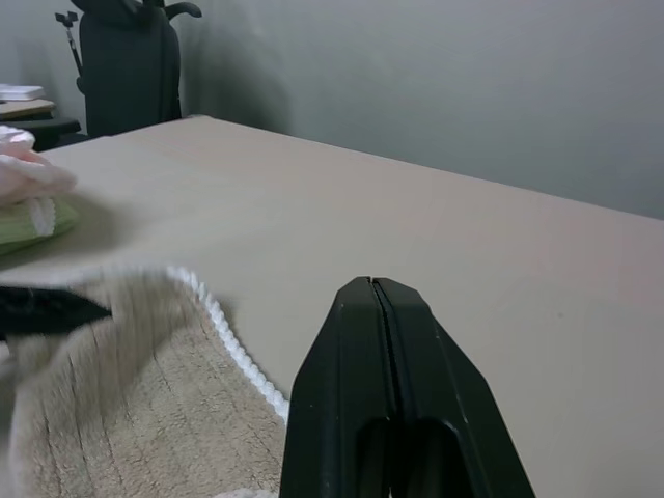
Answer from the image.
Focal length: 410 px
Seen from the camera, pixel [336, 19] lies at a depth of 82.7 cm.
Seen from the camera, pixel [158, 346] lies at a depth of 24.6 cm.
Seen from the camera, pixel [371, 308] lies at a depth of 7.4 cm.
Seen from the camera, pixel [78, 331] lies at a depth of 23.2 cm.
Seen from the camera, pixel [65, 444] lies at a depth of 18.4 cm.
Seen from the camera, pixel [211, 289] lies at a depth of 29.9 cm.
